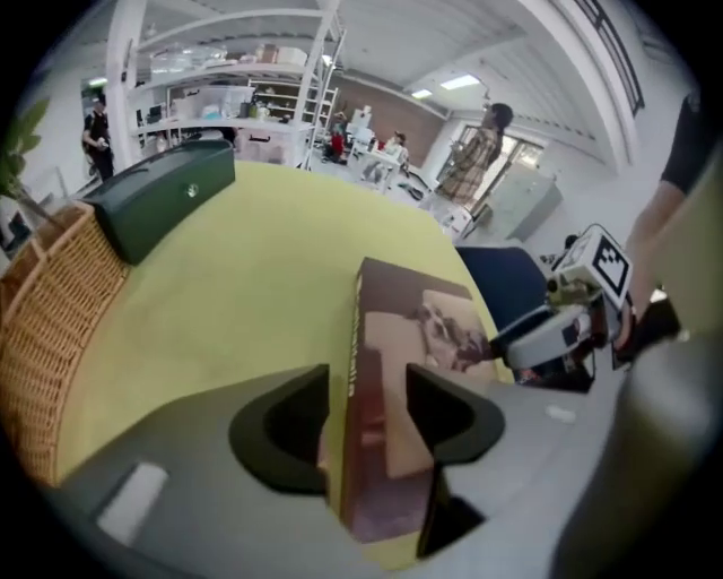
How far is the brown book @ (394,327) from me, looking through this camera? Round it. roughly 15 cm
How far is point (465,287) from me, looking through this camera? Round it. roughly 22 cm
How far is point (461,325) from me, looking through this camera? Round it. roughly 17 cm
How far is point (322,126) from me, looking through this camera? Round it. roughly 419 cm
How far is point (357,399) from me, looking through this camera? Round it. roughly 10 cm
How far is point (426,186) from me, looking through this camera? Round it. roughly 515 cm
